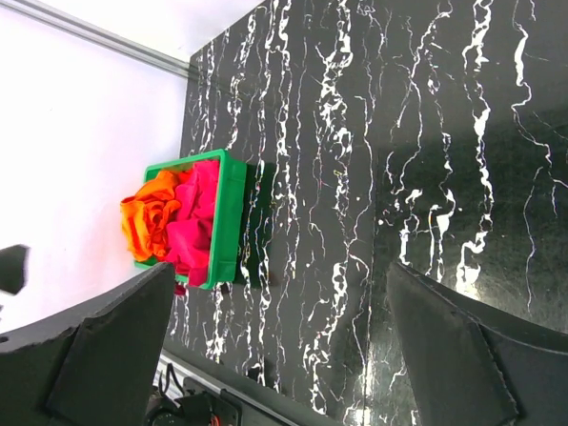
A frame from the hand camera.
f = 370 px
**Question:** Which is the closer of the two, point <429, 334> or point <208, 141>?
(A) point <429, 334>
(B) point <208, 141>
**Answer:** A

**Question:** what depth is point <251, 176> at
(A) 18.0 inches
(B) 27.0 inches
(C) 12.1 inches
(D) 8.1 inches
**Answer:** B

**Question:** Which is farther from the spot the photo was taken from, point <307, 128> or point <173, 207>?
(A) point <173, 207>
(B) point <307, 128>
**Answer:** A

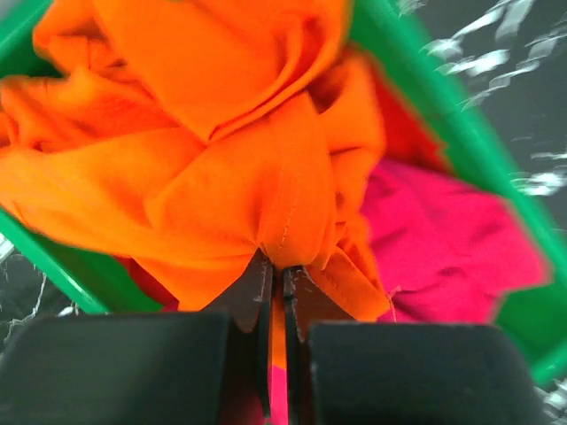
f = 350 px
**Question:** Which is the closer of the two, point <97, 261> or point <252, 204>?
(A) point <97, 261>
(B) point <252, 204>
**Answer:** B

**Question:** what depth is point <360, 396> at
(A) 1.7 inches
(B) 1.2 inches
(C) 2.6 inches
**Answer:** B

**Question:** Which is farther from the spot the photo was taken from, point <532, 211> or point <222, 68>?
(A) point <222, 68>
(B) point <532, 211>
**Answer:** B

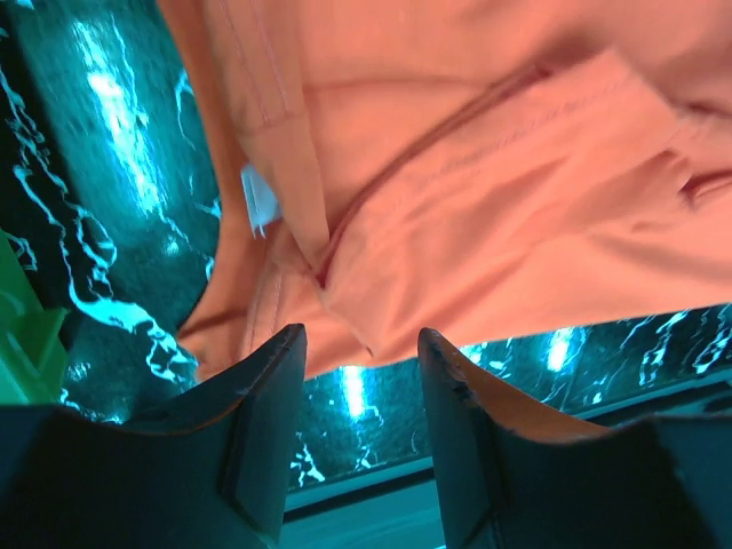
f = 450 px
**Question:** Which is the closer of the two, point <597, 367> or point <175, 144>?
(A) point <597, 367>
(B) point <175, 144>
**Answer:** B

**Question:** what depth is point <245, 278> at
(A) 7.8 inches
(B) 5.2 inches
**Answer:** A

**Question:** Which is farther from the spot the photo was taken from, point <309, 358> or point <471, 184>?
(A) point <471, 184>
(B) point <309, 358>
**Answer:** B

